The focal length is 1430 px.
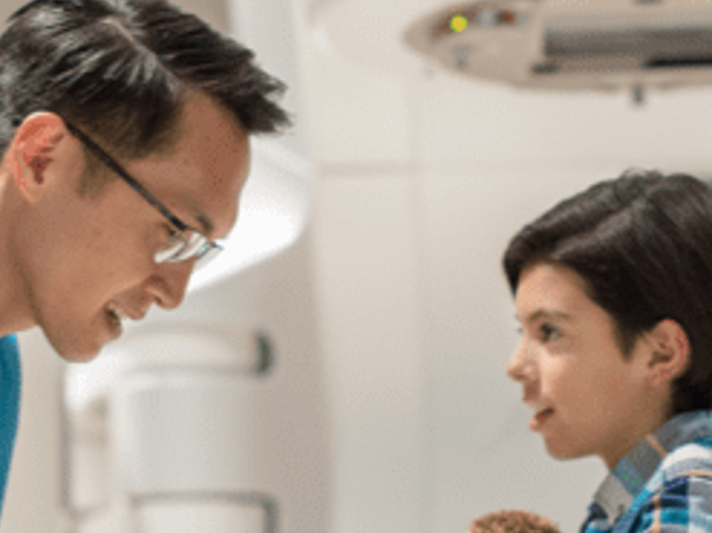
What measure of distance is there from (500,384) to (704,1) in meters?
0.63

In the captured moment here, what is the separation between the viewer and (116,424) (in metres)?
2.12

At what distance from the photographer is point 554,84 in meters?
1.82

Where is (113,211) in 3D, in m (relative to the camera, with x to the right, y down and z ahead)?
(-0.20, -0.04, 1.21)

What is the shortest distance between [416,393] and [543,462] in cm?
20

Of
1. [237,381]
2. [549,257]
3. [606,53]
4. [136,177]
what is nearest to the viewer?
[136,177]

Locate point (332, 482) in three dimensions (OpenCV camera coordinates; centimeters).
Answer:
(-3, 31, 204)

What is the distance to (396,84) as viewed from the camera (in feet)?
6.49

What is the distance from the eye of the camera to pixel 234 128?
128cm

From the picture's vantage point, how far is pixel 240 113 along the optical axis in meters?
1.28

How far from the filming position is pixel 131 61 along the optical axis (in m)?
1.22

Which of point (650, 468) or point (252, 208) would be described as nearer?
point (650, 468)

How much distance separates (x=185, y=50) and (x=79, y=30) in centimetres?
9

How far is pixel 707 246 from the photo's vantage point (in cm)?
143

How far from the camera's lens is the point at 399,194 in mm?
2015

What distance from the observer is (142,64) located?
4.00ft

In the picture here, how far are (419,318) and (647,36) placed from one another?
1.74ft

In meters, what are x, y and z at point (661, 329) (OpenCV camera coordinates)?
(0.30, 0.06, 1.41)

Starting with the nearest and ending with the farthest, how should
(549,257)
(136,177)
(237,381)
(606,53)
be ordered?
(136,177)
(549,257)
(606,53)
(237,381)

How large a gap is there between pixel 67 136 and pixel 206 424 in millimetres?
938

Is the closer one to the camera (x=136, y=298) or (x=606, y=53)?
(x=136, y=298)

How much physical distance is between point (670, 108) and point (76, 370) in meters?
0.94
